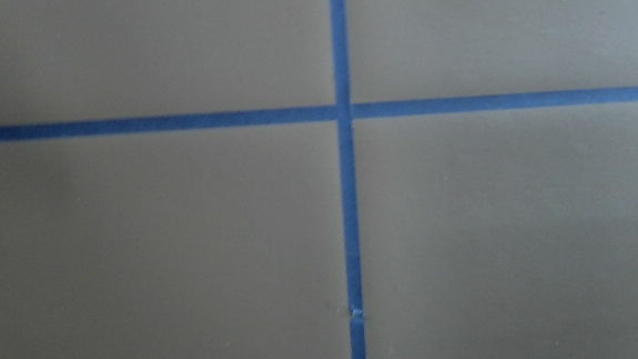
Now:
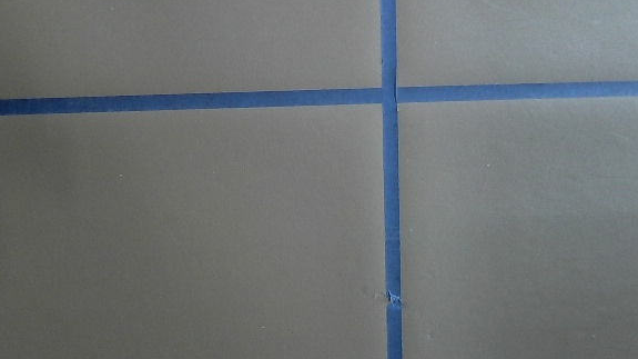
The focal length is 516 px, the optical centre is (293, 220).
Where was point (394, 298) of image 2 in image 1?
[356, 312]
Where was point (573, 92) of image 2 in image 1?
[528, 102]
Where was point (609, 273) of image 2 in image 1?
[570, 281]
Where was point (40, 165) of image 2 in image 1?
[0, 193]
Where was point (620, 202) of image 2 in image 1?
[579, 210]
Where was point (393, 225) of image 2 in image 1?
[352, 240]
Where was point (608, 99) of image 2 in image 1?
[564, 108]
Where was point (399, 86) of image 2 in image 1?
[354, 102]
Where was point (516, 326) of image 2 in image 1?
[478, 336]
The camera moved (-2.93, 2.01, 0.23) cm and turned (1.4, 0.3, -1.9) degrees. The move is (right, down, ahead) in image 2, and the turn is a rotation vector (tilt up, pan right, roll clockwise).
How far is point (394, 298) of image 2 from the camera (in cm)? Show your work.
Match in image 1: (356, 312)
Lens distortion: small
With the camera's turn undone = (356, 312) rotated by (-1.4, -0.3, 1.9) degrees = (350, 327)
Disparity in x = 350 - 394 = -44 px
Pixels from centre = 350 - 293 = 57 px
Depth = (focal length * move right - pixels from centre * move ahead) / disparity = (516 * (-2.93) - 57 * 0.23) / (-44) = (-1511.88 - 13.11) / (-44) = -1524.99 / (-44) = 34.7 cm
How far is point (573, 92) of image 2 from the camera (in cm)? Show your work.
Match in image 1: (528, 102)
Lens distortion: small
With the camera's turn undone = (528, 102) rotated by (-1.4, -0.3, 1.9) degrees = (527, 123)
Disparity in x = 527 - 573 = -46 px
Pixels from centre = 527 - 293 = 234 px
Depth = (focal length * move right - pixels from centre * move ahead) / disparity = (516 * (-2.93) - 234 * 0.23) / (-46) = (-1511.88 - 53.82) / (-46) = -1565.7 / (-46) = 34.0 cm
